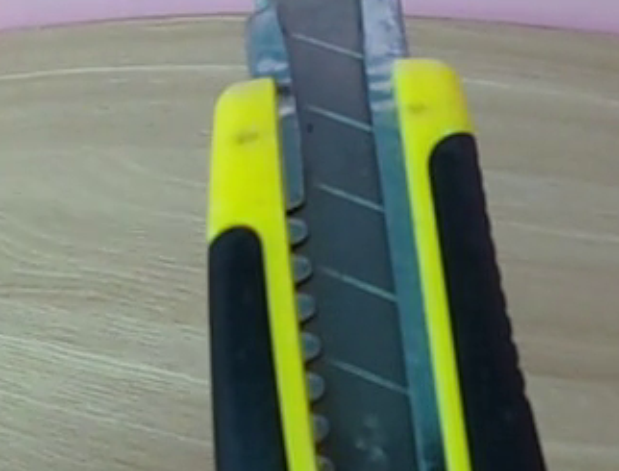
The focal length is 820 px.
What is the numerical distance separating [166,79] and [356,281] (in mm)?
362

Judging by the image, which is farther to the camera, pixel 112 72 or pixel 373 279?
pixel 112 72

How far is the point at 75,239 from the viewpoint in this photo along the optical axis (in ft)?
1.243

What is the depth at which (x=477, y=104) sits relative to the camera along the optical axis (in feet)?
1.179

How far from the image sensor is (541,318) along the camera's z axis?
0.967ft

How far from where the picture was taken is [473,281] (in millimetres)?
79

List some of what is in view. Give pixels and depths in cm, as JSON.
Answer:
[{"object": "yellow-black utility knife", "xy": [368, 408], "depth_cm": 7.7}]

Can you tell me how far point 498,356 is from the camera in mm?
75

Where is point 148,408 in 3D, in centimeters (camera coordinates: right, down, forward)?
(-6.6, 6.8, 31.8)

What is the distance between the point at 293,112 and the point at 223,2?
0.373 m

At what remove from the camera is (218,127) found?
3.59 inches

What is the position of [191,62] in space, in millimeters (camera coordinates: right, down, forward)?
(-65, -94, 425)

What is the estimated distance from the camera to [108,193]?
389mm

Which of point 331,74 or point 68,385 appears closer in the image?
point 331,74

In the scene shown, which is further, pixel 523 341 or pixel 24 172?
pixel 24 172

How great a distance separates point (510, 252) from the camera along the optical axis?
313mm

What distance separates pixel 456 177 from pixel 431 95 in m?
0.011

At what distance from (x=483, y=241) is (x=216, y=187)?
2.9cm
